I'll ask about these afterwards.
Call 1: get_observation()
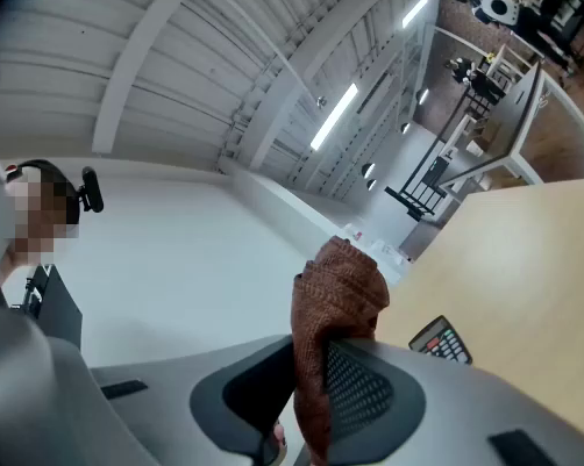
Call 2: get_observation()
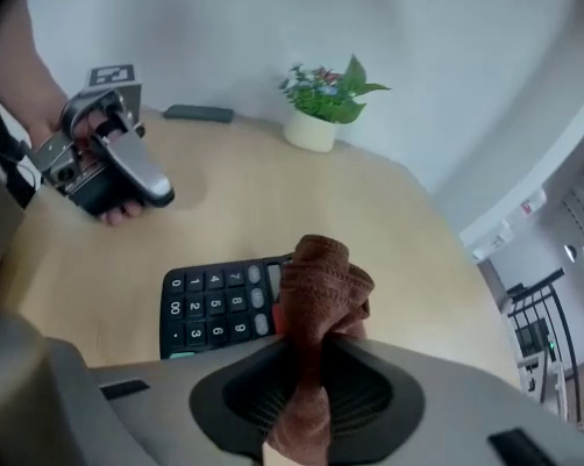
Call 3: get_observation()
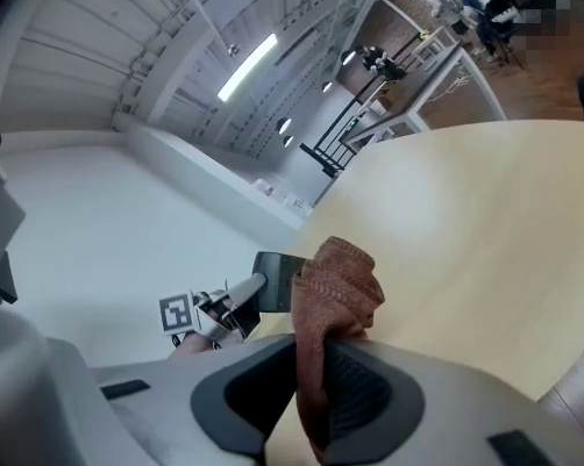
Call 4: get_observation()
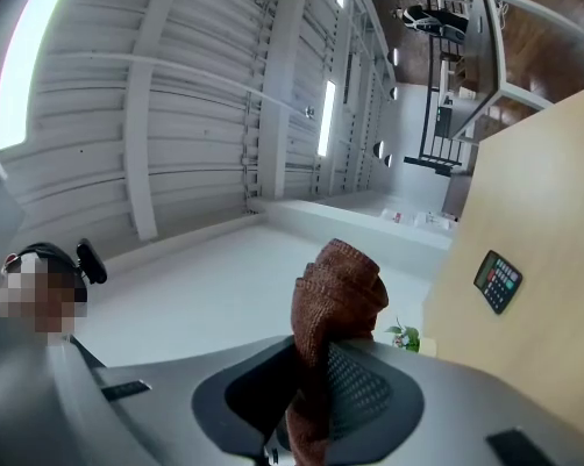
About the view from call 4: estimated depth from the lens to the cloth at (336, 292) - 0.1 metres
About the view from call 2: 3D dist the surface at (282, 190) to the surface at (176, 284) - 0.2 metres
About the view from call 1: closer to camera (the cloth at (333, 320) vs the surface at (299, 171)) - the cloth at (333, 320)
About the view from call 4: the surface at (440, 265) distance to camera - 1.1 metres
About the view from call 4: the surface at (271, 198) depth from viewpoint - 2.3 metres
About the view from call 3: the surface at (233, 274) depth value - 1.0 metres
